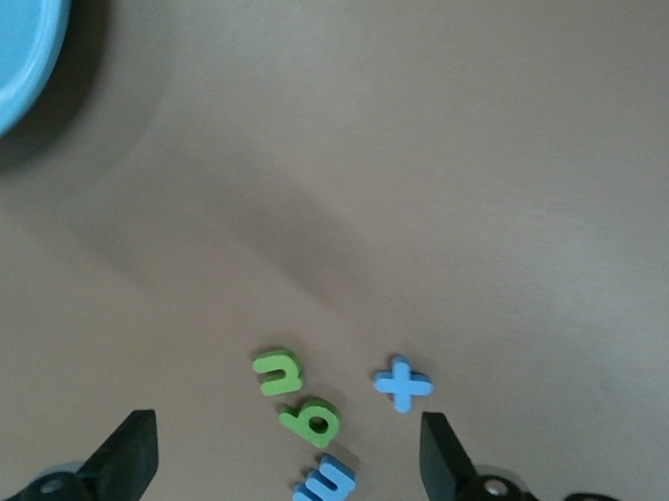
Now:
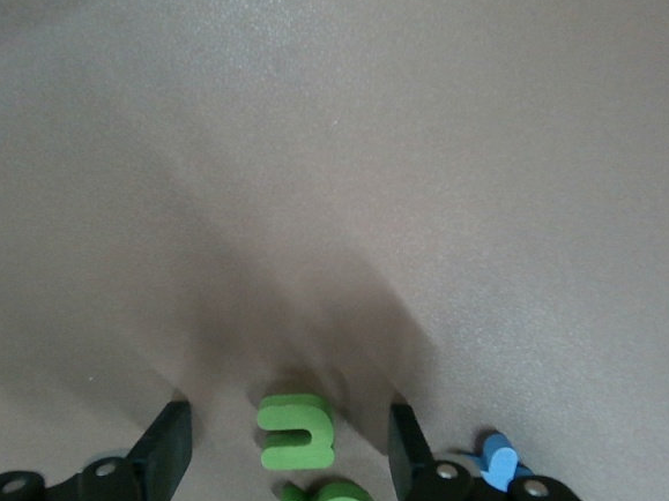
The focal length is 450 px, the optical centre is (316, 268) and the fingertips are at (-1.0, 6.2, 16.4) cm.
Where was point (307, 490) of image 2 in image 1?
[295, 406]
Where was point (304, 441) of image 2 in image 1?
[282, 376]
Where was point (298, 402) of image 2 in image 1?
[275, 354]
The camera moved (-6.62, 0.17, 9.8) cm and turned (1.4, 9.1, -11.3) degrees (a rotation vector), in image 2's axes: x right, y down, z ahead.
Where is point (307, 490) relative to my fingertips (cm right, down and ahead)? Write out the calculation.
In image 1: (295, 406)
Lens distortion: small
Corrected for the turn = (295, 406) rotated by (-1.4, -9.1, 11.3) degrees = (193, 408)
Parallax in x = 193 - 307 = -114 px
Pixels from centre = 193 - 316 = -123 px
Depth = (focal length × move right - pixels from centre × move ahead) / parallax = (450 × (-6.62) - (-123) × 9.8) / (-114) = (-2979 - (-1205.4)) / (-114) = -1773.6 / (-114) = 15.6 cm
Right of the camera = (x - centre x) × depth / focal length = (307 - 316) × 15.6 / 450 = -0.3 cm
Down from the camera = (y - centre y) × depth / focal length = (490 - 268) × 15.6 / 450 = 7.7 cm
From the fingertips = (right, down, depth) - fingertips = (-0.3, 7.7, 15.6) - (-1.0, 6.2, 16.4) = (0.7, 1.5, -0.8) cm
Between the fingers? maybe
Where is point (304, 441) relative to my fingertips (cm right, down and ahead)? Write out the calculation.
In image 1: (282, 376)
Lens distortion: small
Corrected for the turn = (282, 376) rotated by (-1.4, -9.1, 11.3) degrees = (186, 375)
Parallax in x = 186 - 304 = -118 px
Pixels from centre = 186 - 316 = -130 px
Depth = (focal length × move right - pixels from centre × move ahead) / parallax = (450 × (-6.62) - (-130) × 9.8) / (-118) = (-2979 - (-1274)) / (-118) = -1705 / (-118) = 14.4 cm
Right of the camera = (x - centre x) × depth / focal length = (304 - 316) × 14.4 / 450 = -0.4 cm
Down from the camera = (y - centre y) × depth / focal length = (441 - 268) × 14.4 / 450 = 5.5 cm
From the fingertips = (right, down, depth) - fingertips = (-0.4, 5.5, 14.4) - (-1.0, 6.2, 16.4) = (0.6, -0.7, -2.0) cm
Between the fingers? yes
